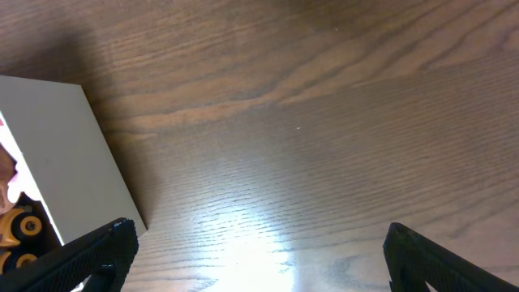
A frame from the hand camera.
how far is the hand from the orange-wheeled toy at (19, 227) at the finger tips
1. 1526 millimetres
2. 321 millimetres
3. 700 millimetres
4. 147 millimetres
2
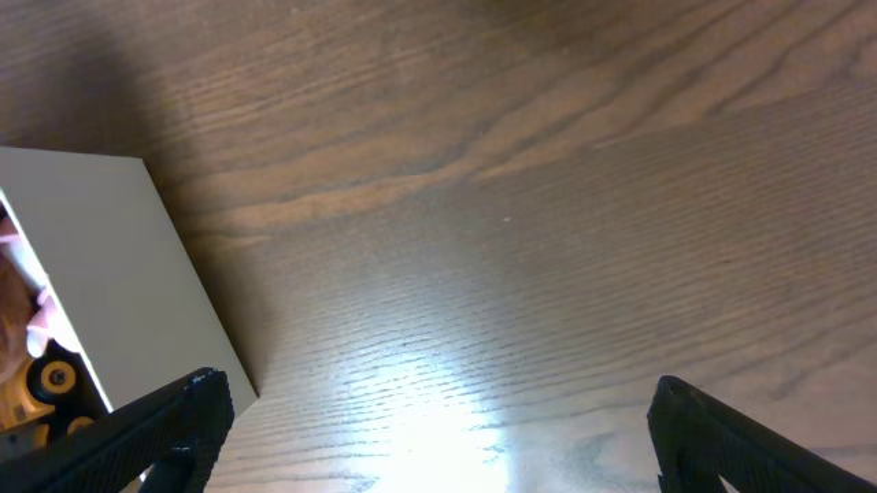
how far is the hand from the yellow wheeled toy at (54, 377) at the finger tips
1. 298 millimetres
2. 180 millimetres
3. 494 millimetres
1
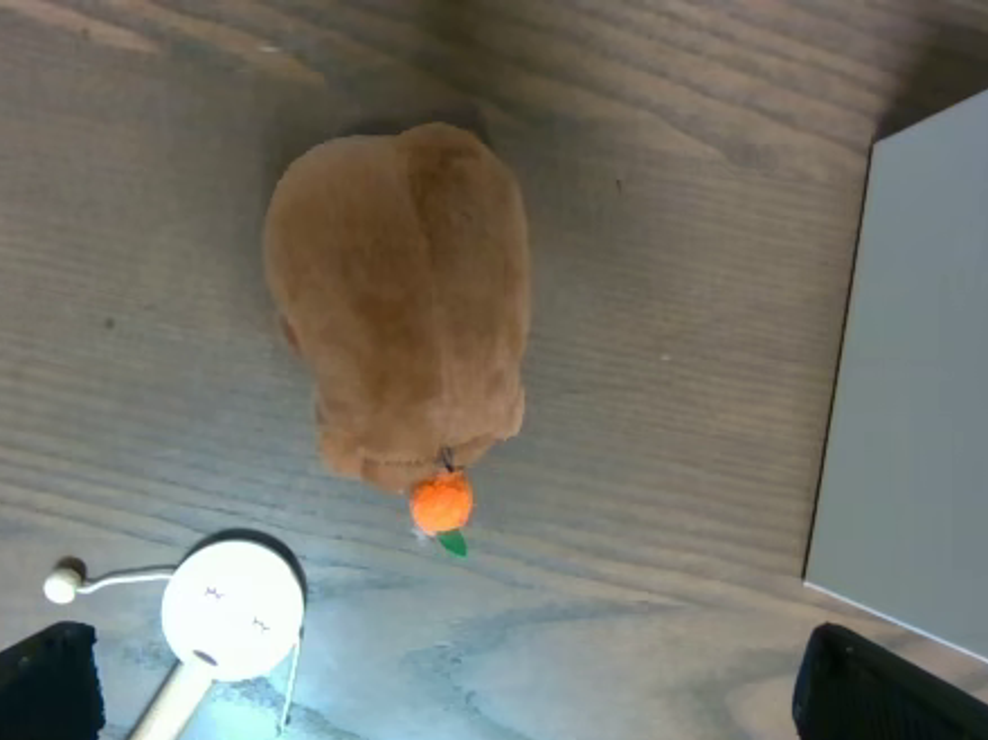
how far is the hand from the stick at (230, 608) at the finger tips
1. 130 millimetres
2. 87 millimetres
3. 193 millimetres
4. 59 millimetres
3
